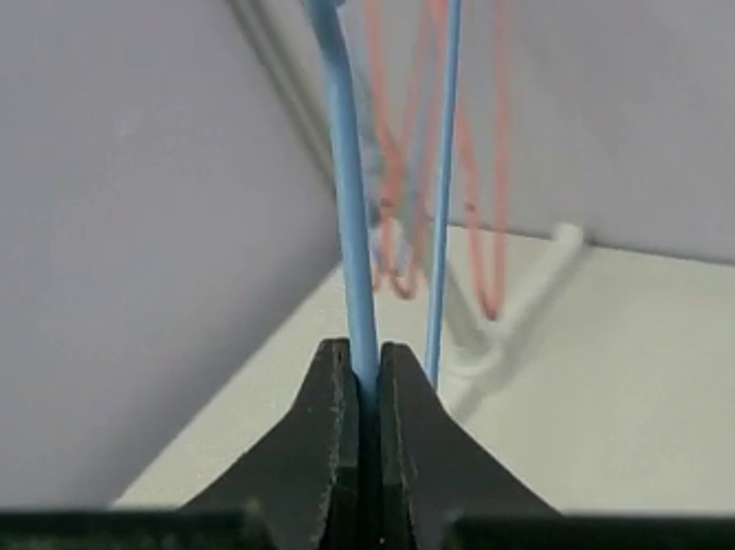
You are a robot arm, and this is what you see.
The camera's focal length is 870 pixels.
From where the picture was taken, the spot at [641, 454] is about 65.8 cm away.
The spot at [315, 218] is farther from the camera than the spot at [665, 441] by 40.0 cm.
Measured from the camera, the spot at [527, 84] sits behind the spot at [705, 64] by 13.1 cm.
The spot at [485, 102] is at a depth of 82.2 cm.
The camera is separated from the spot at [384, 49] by 85.5 cm.
